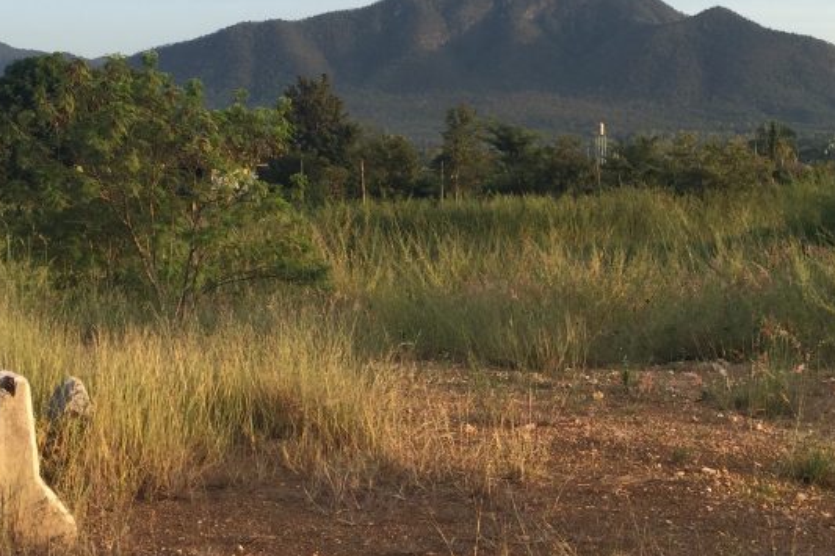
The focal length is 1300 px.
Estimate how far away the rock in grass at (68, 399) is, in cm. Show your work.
Opposite edges: (68, 376), (68, 421)
True size ≈ 17.8 cm
Apparent size = 421 - 376 = 45 px
Distance from the camera = focal length × true size / apparent size = 1300 × 17.8 / 45 = 514.2 cm
